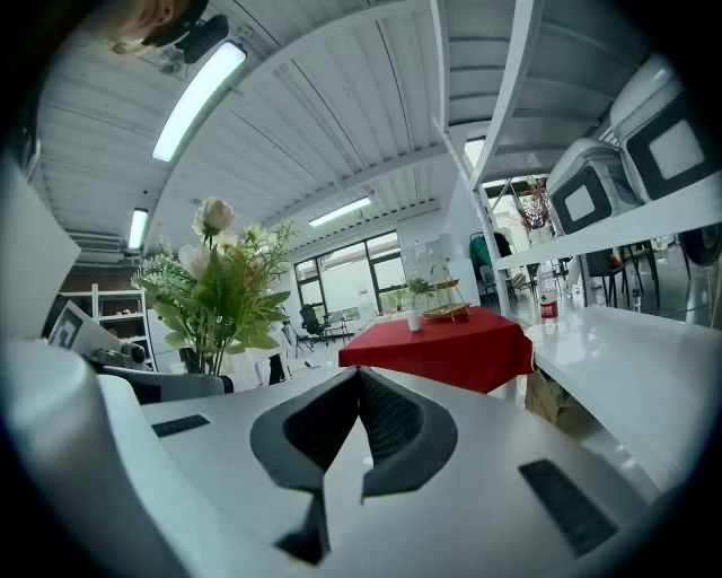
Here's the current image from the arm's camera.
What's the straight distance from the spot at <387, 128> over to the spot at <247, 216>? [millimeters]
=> Looks like 2717mm.
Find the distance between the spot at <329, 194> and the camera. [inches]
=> It's about 100.5in away.
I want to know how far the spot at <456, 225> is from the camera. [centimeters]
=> Around 360.1cm.
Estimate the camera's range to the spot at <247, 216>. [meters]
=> 2.667m from the camera.
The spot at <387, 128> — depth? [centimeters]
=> Roughly 161.8cm.
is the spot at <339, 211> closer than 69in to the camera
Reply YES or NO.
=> NO.
